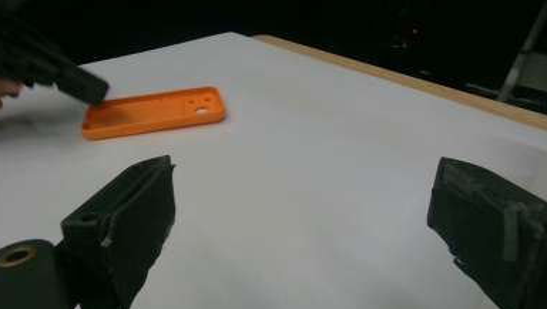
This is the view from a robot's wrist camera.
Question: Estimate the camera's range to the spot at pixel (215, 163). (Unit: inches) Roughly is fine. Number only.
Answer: 11

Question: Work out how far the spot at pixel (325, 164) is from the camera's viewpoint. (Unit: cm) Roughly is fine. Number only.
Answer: 29

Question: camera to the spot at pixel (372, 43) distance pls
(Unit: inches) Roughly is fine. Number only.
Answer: 60

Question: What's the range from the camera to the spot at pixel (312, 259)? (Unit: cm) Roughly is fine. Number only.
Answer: 21

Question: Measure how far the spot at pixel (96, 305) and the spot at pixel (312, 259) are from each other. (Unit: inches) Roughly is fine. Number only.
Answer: 6

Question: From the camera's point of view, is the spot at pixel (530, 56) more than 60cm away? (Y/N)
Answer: Y

